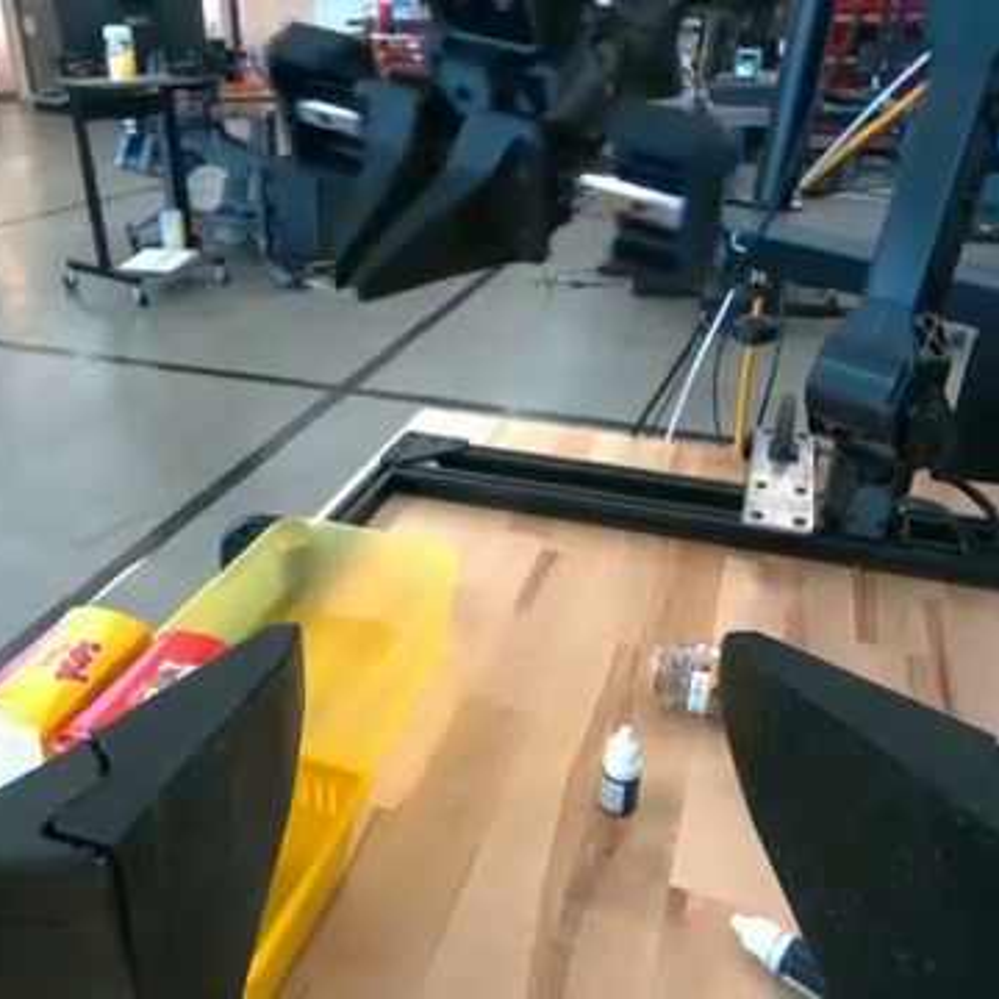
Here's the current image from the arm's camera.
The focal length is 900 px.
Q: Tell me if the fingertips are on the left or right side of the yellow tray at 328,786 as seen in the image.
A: right
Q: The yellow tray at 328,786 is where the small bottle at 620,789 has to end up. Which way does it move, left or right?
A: left
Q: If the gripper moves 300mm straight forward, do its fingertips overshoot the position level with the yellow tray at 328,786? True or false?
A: True
